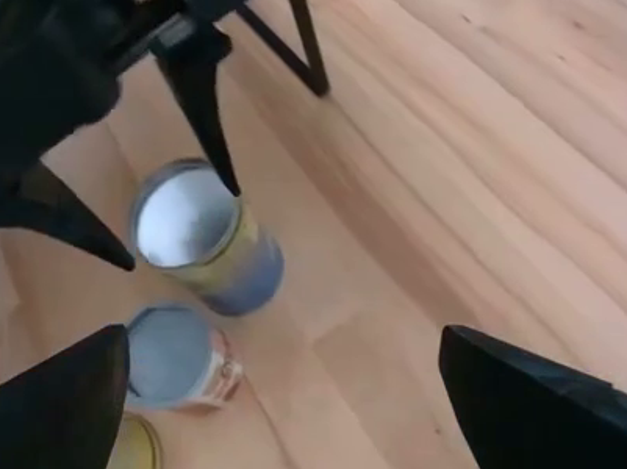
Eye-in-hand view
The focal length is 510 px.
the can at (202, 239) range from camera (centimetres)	27.8
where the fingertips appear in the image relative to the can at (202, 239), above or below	below
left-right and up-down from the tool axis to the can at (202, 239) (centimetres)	left 3.4, down 3.4
